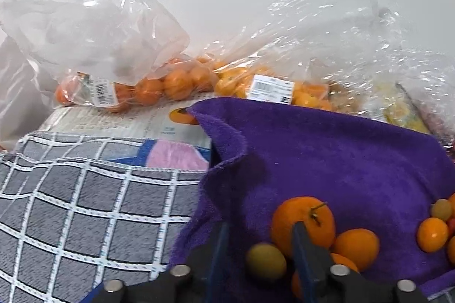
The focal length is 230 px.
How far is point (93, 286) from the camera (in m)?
0.10
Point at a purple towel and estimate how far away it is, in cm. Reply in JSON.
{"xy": [336, 165], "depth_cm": 23.1}
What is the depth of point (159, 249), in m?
0.14
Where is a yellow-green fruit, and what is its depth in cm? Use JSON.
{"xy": [266, 261], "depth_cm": 12.5}
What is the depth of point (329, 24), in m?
0.26
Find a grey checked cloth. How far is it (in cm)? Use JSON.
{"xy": [78, 202], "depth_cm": 13.9}
